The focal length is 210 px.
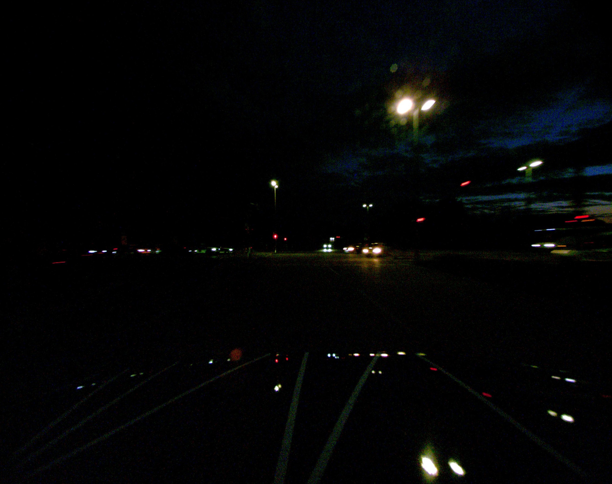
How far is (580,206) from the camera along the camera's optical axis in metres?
16.5

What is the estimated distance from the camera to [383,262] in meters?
16.6

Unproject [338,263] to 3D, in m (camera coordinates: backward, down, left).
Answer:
(-16.21, 1.46, -2.34)

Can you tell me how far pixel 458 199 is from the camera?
52239 millimetres

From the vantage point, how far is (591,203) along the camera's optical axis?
16.1m

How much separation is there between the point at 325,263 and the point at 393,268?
5089 millimetres

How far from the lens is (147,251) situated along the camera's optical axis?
88.6ft

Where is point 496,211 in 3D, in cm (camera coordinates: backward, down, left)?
(-3327, -511, -2924)

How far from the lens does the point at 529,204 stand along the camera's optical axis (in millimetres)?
28128

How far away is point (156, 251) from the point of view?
29.9 metres

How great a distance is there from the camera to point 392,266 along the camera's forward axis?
13.7 m

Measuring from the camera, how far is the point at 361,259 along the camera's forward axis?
20.3 m

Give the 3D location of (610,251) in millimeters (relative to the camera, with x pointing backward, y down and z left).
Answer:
(-8503, 269, -11986)

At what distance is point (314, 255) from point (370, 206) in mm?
28985

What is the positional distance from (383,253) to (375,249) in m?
0.89
